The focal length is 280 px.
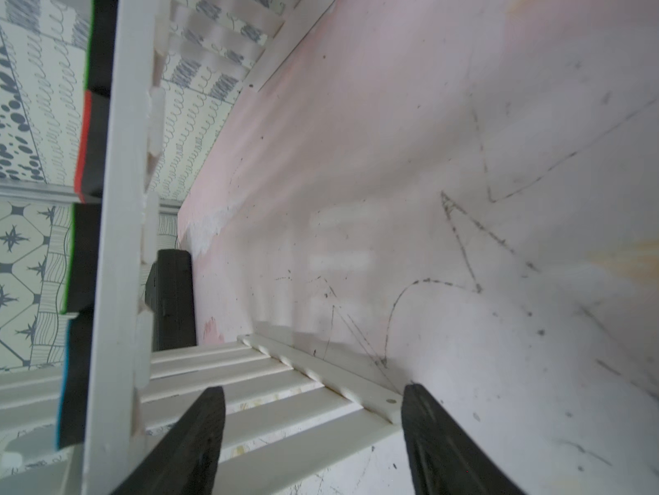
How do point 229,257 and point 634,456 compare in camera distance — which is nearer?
point 634,456

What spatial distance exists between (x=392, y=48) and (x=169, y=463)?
21.8cm

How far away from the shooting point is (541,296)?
117 mm

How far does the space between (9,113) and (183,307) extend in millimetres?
388

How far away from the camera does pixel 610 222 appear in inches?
4.09

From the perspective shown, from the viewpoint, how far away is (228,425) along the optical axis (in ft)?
0.409

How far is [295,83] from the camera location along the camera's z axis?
0.893 feet

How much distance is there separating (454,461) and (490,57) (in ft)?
0.507

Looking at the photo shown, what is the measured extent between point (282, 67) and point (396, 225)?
0.229 meters

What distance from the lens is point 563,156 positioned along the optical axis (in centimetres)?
11.4

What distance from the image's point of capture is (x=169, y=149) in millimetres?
526

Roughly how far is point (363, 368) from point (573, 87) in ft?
0.551

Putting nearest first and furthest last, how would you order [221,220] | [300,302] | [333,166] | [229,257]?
1. [333,166]
2. [300,302]
3. [229,257]
4. [221,220]

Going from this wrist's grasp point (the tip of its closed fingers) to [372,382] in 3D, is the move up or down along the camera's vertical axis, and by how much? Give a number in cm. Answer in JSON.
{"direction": "down", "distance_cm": 3.1}

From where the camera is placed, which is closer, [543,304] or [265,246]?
[543,304]

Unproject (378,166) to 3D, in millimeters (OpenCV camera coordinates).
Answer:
(32, -50, 185)

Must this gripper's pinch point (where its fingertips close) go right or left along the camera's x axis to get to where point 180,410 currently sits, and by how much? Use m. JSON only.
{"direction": "left", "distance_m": 0.070}

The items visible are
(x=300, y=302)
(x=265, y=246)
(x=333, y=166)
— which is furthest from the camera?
(x=265, y=246)

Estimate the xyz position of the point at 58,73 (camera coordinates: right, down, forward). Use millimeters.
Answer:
(-374, -222, 348)

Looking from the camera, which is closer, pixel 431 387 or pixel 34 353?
pixel 431 387

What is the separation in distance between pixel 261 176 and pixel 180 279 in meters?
0.319

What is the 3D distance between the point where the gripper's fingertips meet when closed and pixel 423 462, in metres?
0.037

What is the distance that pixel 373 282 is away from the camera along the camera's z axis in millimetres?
185

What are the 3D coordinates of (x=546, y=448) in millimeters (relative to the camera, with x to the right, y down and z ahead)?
(83, 72, 115)

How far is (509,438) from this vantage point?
12.4 centimetres

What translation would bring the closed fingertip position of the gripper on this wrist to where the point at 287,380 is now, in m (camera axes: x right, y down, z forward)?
(-0.024, 0.038, 0.098)

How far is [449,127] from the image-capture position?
0.150m
